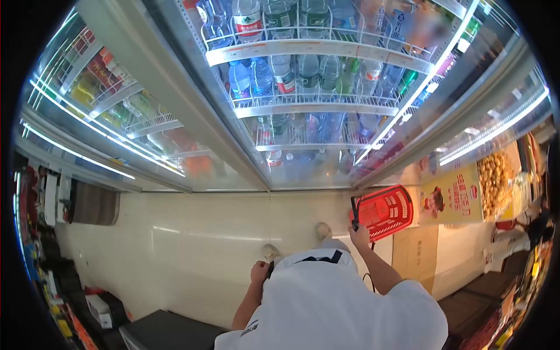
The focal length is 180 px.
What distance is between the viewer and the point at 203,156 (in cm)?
110.5

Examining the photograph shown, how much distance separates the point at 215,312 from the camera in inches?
49.94

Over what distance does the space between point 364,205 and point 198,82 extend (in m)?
1.47

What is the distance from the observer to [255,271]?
0.65 meters

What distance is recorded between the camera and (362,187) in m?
1.22

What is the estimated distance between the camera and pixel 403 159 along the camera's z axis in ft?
2.22

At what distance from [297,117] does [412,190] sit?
137.6 centimetres

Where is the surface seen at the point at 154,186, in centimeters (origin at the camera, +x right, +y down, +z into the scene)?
(-128.0, 7.9, 138.8)

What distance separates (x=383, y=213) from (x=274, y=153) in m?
1.04

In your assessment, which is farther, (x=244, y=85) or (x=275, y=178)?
(x=275, y=178)

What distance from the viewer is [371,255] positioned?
537 mm

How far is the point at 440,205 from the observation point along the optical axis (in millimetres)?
1053

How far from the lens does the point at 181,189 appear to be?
4.639 ft

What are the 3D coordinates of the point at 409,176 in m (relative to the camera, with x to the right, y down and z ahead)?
(1.216, -0.014, 1.476)

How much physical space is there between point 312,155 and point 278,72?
67.6 cm

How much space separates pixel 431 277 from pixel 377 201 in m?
1.25

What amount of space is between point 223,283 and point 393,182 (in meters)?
2.03

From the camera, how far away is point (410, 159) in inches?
25.33

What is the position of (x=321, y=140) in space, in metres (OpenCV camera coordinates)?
(0.186, -0.204, 0.939)
